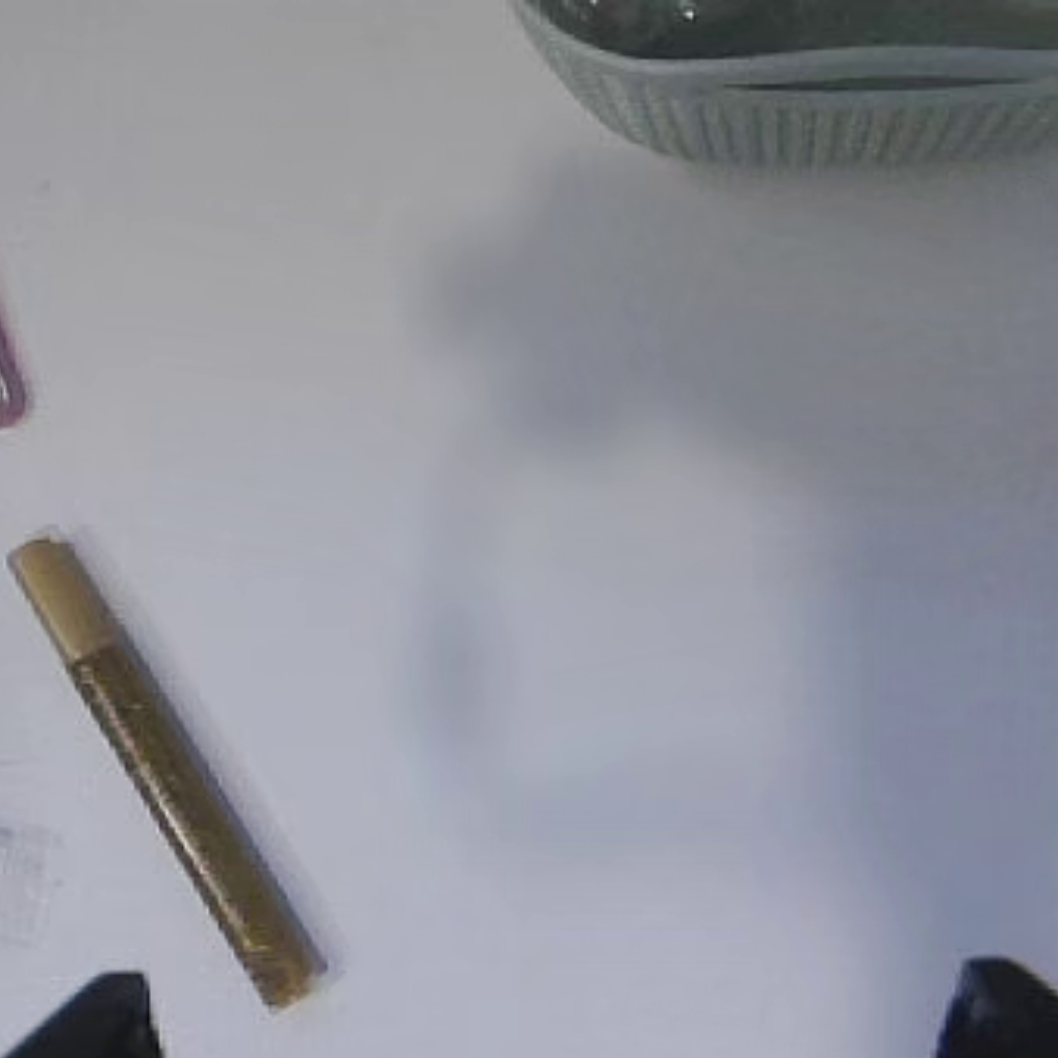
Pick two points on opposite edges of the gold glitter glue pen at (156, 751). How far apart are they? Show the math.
Real size ≈ 12.9 cm
Edges: (32, 544), (302, 993)
Size in pixels = sqrt((302 - 32)^2 + (993 - 544)^2) = 524 px
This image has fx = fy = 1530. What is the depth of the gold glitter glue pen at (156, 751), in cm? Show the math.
Distance from the camera = focal length * real size / size in pixels = 1530 * 12.9 / 524 = 37.7 cm
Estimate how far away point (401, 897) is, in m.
0.377
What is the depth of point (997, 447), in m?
0.357
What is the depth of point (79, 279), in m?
0.388
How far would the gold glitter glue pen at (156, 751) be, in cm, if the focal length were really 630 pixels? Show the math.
Distance from the camera = focal length * real size / size in pixels = 630 * 12.9 / 524 = 15.5 cm
